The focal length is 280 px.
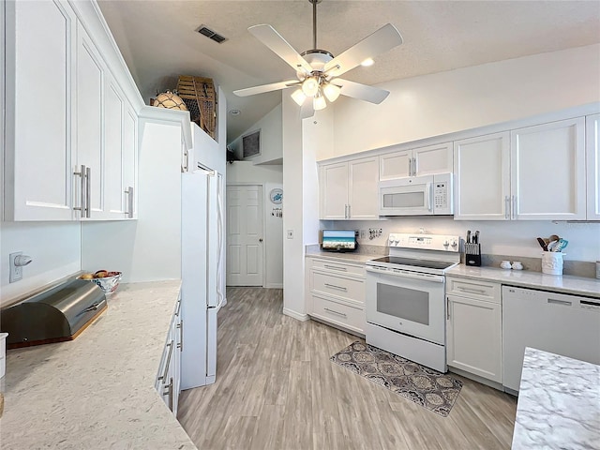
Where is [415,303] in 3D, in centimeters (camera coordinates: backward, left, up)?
(-260, -109, -74)

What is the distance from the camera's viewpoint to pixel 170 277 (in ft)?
7.02

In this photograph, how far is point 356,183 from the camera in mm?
3523

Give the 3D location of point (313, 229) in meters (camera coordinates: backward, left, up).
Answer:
(-3.87, -0.19, -0.06)

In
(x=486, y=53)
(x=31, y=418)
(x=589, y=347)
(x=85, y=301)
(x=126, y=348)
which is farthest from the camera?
(x=486, y=53)

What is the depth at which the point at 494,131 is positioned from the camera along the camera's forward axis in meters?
2.43

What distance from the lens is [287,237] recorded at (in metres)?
3.91

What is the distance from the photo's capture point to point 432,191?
9.26ft

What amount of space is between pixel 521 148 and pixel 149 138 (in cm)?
301

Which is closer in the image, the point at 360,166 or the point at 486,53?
the point at 486,53

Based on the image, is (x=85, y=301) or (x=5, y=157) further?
(x=85, y=301)

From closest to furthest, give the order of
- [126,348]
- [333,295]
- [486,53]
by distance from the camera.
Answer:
1. [126,348]
2. [486,53]
3. [333,295]

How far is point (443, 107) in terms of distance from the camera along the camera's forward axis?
3.05 metres

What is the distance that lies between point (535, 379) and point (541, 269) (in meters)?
2.15

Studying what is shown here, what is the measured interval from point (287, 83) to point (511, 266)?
252 centimetres

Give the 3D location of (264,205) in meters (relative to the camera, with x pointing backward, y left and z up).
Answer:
(-5.43, 0.69, 0.38)

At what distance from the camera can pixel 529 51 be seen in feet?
8.02

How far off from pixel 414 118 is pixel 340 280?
6.95 ft

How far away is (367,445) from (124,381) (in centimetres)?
150

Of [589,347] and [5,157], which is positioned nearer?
[5,157]

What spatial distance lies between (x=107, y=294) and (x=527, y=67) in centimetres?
389

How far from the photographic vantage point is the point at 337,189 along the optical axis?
373 cm

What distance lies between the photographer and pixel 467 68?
2857 millimetres
